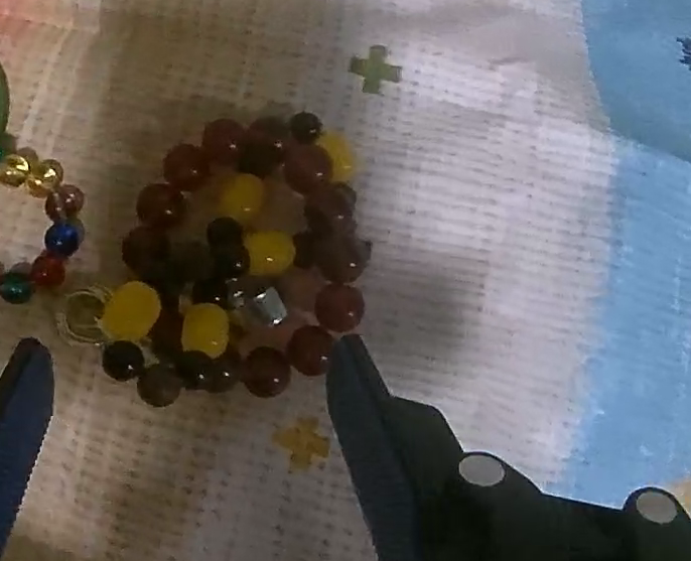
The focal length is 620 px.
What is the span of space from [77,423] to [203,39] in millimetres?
121

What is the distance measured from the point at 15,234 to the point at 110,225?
0.03m

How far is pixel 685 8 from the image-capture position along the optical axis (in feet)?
0.76

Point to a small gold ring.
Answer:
(87,322)

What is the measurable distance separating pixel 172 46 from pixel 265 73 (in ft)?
0.10

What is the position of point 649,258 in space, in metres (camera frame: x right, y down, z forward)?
(0.104, -0.004, 0.193)

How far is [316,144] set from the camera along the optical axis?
17.7cm

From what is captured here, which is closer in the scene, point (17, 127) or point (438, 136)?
point (17, 127)

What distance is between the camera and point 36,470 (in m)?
0.14

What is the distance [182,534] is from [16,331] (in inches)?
2.77

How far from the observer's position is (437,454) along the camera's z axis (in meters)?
0.09

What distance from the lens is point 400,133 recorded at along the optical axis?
0.18 meters

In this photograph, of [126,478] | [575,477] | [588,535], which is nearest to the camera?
[588,535]

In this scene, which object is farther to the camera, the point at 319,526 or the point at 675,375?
the point at 675,375

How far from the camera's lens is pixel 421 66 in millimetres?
191

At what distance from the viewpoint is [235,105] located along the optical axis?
0.581ft

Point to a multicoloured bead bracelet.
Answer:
[61,242]

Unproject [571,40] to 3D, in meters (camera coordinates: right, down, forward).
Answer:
(0.088, -0.084, 0.209)

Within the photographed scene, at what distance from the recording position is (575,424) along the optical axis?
0.579ft
